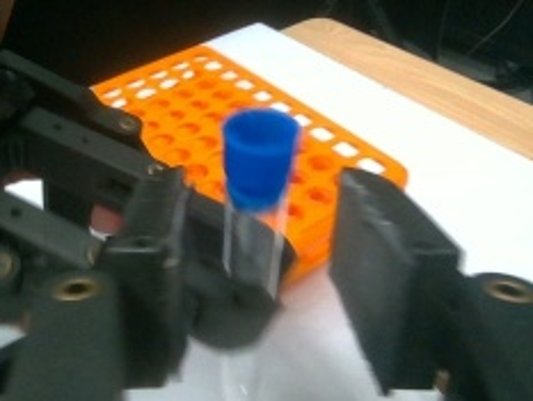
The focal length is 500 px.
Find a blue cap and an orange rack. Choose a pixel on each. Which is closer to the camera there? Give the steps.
Blue cap: pixel (261, 131), depth ≈ 10.5 cm
Orange rack: pixel (186, 90), depth ≈ 40.8 cm
Compare the depths: 10.5 < 40.8
Answer: blue cap
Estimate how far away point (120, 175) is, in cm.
15.7
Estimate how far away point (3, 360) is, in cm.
6.7
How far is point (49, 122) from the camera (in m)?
0.16
